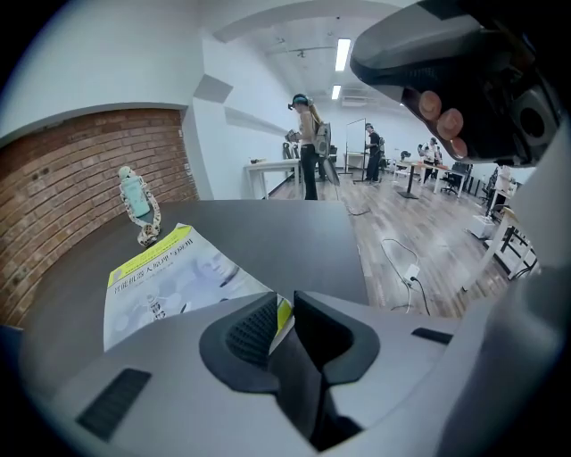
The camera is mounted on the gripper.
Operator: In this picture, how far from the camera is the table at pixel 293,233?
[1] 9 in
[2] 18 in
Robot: [1] 9 in
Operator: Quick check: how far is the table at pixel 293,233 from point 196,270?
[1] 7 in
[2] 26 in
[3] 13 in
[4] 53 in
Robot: [1] 7 in
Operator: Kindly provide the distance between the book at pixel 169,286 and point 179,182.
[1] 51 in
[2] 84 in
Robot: [1] 51 in
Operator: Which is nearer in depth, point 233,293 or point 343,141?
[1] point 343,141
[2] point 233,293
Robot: [2] point 233,293
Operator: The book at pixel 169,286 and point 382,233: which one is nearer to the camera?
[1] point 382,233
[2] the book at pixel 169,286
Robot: [2] the book at pixel 169,286
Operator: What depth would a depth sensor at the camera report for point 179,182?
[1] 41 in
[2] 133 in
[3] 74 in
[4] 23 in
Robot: [1] 41 in
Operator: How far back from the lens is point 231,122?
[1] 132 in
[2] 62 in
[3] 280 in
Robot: [2] 62 in
